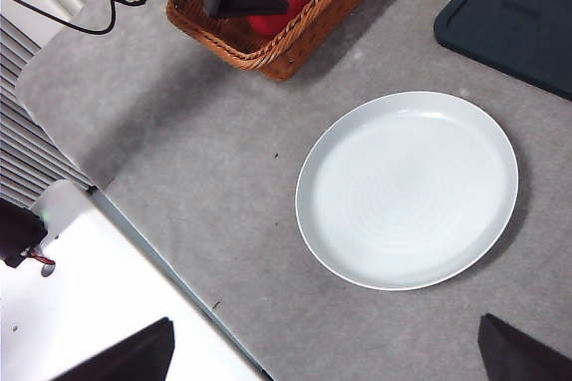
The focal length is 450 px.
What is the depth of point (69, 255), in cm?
49.8
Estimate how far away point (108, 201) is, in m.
0.522
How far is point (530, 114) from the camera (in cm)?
38.0
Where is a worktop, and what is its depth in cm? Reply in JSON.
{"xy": [200, 184], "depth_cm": 47.6}
